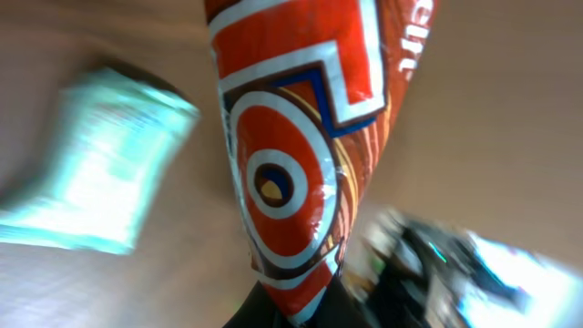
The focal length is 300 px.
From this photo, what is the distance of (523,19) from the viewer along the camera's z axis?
1.694ft

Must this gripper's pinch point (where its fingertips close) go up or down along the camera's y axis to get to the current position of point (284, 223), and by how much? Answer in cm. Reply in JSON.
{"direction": "up", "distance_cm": 2.2}

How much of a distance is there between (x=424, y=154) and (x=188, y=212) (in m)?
0.503

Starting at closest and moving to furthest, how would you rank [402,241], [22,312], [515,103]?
[22,312] < [402,241] < [515,103]

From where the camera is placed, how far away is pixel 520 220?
0.559m

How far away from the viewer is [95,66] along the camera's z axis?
0.686 feet

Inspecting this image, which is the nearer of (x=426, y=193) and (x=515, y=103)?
(x=515, y=103)

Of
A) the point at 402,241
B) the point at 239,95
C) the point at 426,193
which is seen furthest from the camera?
the point at 426,193

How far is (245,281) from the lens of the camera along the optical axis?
0.413 meters

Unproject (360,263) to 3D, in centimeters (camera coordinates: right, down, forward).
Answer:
(7.1, 10.5, 31.3)

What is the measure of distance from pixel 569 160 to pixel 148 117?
66.4cm

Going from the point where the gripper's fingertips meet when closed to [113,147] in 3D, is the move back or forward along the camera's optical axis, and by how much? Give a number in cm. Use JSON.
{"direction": "forward", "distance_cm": 11.1}

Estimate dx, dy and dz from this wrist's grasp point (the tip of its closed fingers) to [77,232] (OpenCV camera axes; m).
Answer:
(-0.152, 0.015, 0.113)

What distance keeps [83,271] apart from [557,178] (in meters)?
0.708

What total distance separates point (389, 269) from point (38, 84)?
0.322 meters

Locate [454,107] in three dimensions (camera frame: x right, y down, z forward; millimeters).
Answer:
(318, -115, 583)

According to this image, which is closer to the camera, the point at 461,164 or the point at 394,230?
the point at 394,230

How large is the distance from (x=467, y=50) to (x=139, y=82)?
1.904 feet

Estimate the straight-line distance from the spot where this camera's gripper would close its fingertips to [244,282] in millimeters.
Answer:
349

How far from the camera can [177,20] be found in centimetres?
25.0

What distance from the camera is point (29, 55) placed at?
0.180 meters

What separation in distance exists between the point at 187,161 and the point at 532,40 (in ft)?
2.004

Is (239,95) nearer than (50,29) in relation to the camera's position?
Yes

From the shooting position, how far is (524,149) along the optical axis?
542 mm

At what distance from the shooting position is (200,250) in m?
0.332

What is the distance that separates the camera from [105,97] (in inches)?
8.03

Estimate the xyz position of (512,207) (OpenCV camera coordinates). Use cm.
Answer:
(42.0, 8.1, 56.2)
